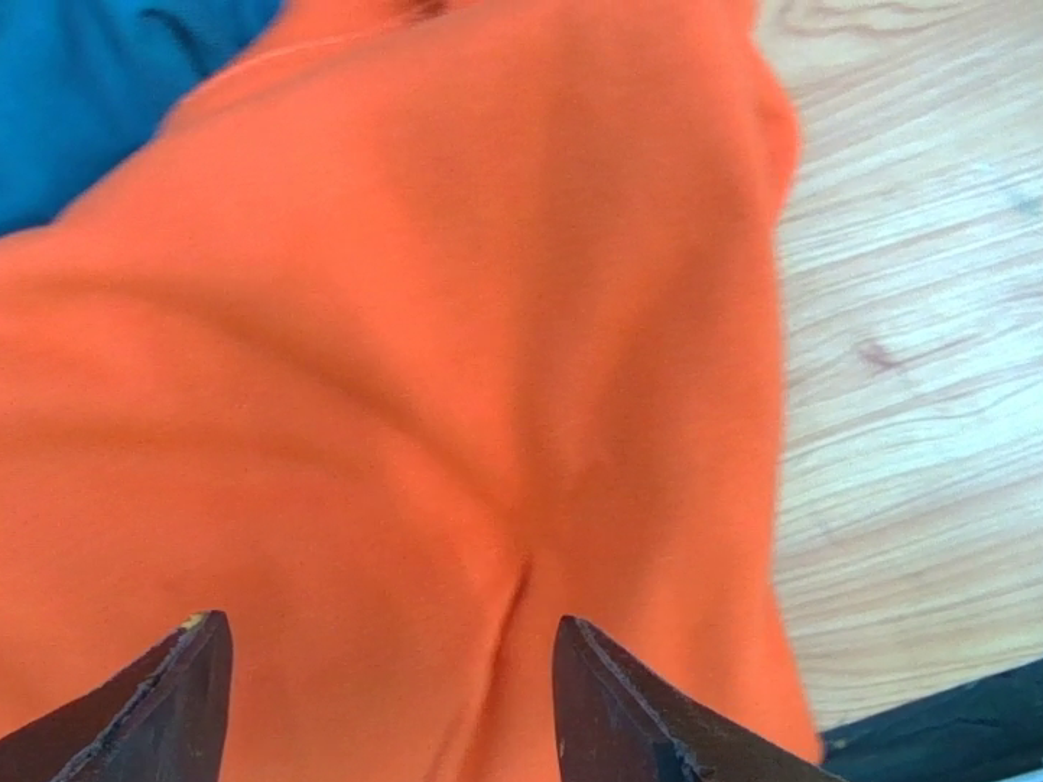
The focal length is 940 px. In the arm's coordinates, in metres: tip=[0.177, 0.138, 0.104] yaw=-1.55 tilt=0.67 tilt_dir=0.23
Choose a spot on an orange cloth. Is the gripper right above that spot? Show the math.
Orange cloth: pixel (350, 395)
Going straight down, the gripper lands at: (440, 558)
Error right in the picture ≈ -0.019 m
Error up in the picture ≈ 0.035 m
Picture right, in the arm's axes = (cos(yaw), sin(yaw)) = (cos(-1.55), sin(-1.55)) = (0.021, -1.000)
Picture up, in the arm's axes = (-sin(yaw), cos(yaw)) = (1.000, 0.021)
Move = error right × picture right + error up × picture up = -0.019 × (0.021, -1.000) + 0.035 × (1.000, 0.021) = (0.035, 0.020) m
Target = tip + move = (0.177, 0.138) + (0.035, 0.020) = (0.212, 0.158) m
Distance to move = √(0.035² + 0.020²) = 0.040 m
Lined up (within 0.02 m)? 0.040 ≥ 0.02, so no
